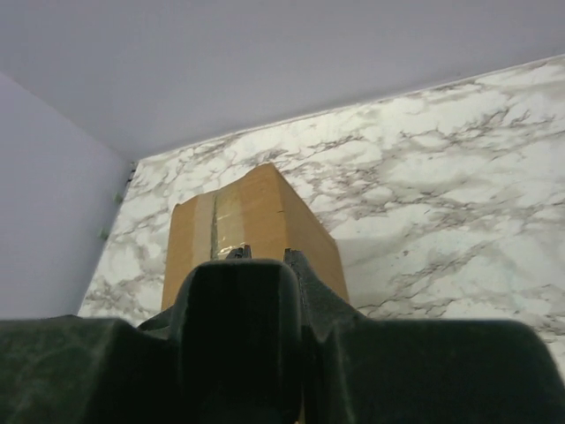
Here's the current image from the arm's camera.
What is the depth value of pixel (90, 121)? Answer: around 793 millimeters
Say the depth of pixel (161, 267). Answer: around 660 millimeters
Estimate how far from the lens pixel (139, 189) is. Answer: around 820 millimeters
